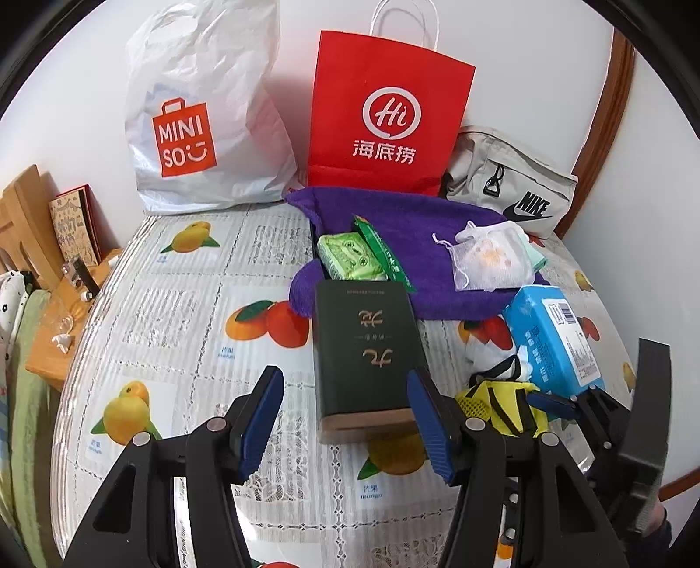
the point at (180, 459) distance from lens (inches): 2.4
the point at (254, 410) distance from lens (inches): 3.3
the point at (335, 254) distance from lens (inches): 10.9
the point at (220, 162) distance from lens (inches): 10.7
the point at (463, 454) distance from lens (inches): 2.6
the point at (477, 378) distance from lens (inches): 9.3
the point at (176, 430) depth (from camera) (inches): 6.8
